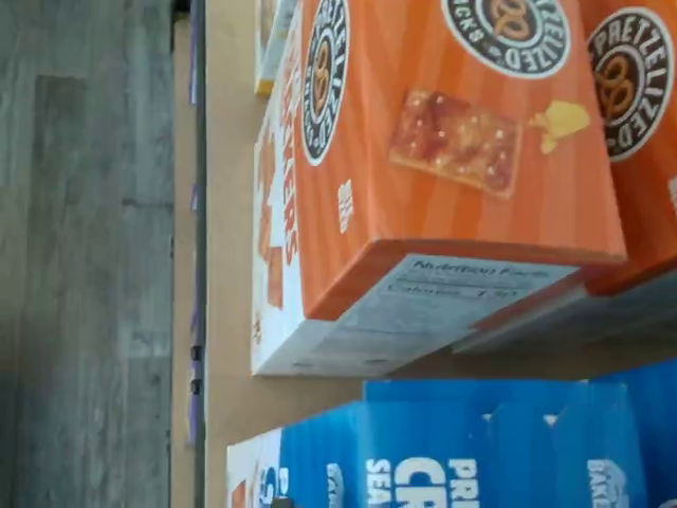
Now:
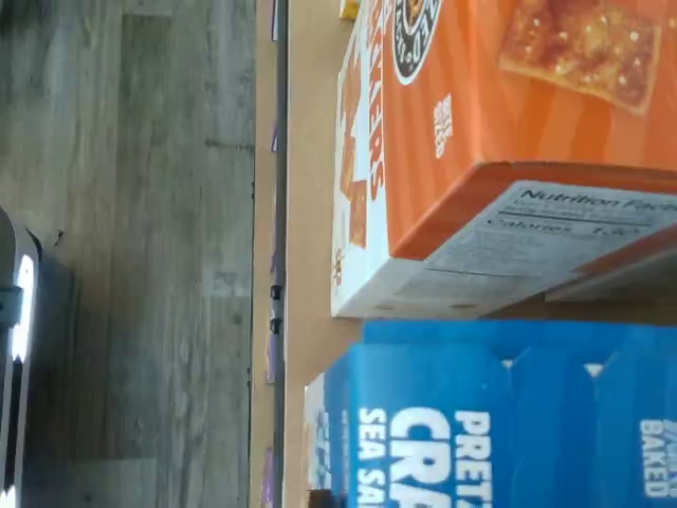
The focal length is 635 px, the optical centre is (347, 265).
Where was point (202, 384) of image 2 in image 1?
[118, 451]
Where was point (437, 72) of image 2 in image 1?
[339, 159]
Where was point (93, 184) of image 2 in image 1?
[2, 246]
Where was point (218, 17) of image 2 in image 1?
[135, 79]
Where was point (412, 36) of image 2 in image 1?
[318, 124]
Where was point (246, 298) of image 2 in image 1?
[166, 359]
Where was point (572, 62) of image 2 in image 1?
[449, 156]
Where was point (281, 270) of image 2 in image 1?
[202, 329]
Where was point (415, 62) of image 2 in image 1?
[321, 147]
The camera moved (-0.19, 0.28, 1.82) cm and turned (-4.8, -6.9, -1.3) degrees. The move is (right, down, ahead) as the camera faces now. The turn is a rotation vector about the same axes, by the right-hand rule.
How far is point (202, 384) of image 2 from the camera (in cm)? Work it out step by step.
Same point in image 1: (118, 451)
Lens distortion: small
With the camera's turn undone = (118, 451) rotated by (4.8, 6.9, 1.3) degrees = (202, 385)
Parallax in y = 385 - 384 = 1 px, too small to triangulate
Depth ≈ 100.9 cm
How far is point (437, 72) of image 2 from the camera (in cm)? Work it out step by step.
Same point in image 1: (339, 159)
Lens distortion: small
With the camera's turn undone = (339, 159) rotated by (4.8, 6.9, 1.3) degrees = (419, 103)
Parallax in y = 103 - 72 = 31 px
Pixels from centre = 103 - 265 = -162 px
Depth = (focal length · move down - pixels from centre · move ahead) / parallax = (635 · 0.28 - (-162) · 1.82) / 31 = (177.8 - (-294.84)) / 31 = 472.64 / 31 = 15.2 cm
